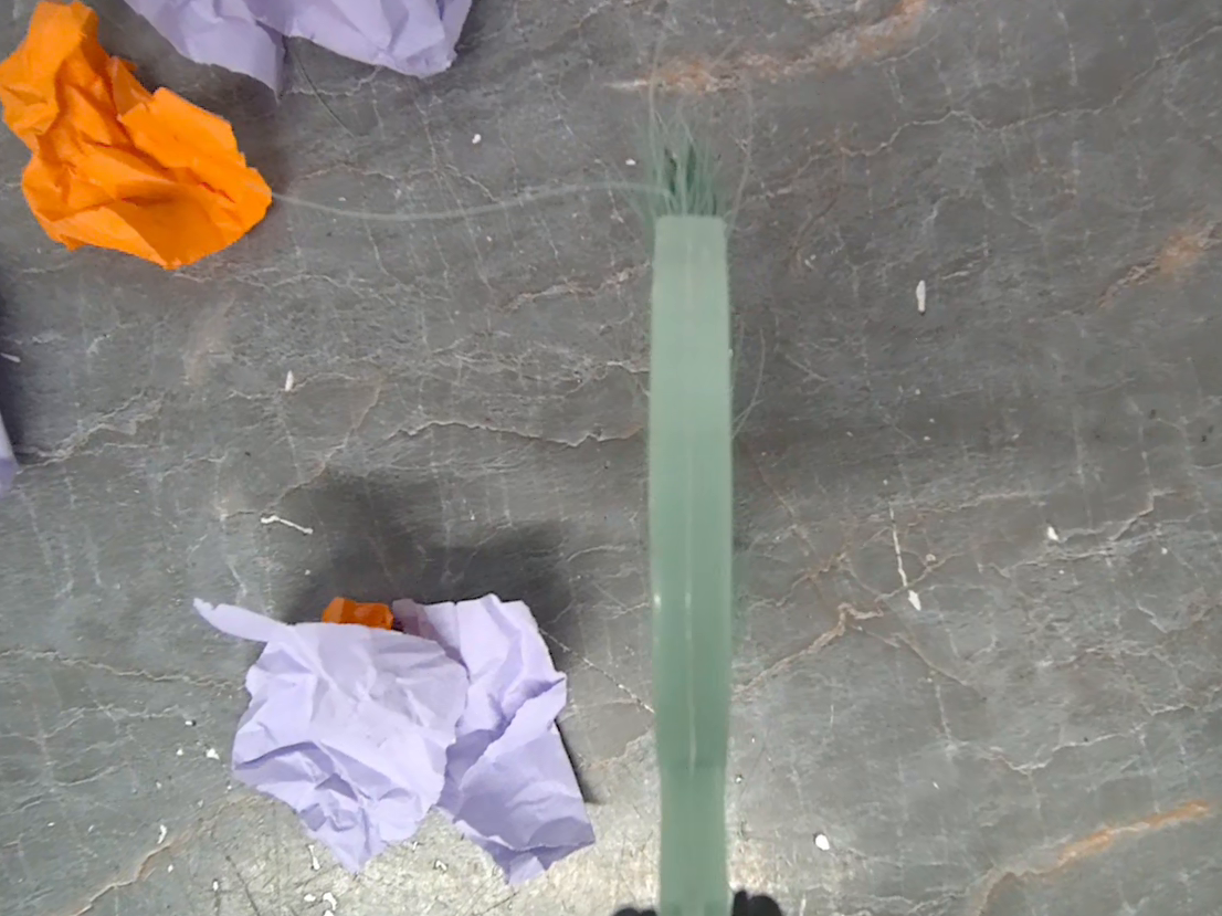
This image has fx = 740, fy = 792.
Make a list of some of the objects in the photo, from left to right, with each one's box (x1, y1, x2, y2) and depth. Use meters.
- crumpled purple paper: [196, 596, 593, 884]; 0.209 m
- crumpled orange paper: [320, 596, 396, 630]; 0.223 m

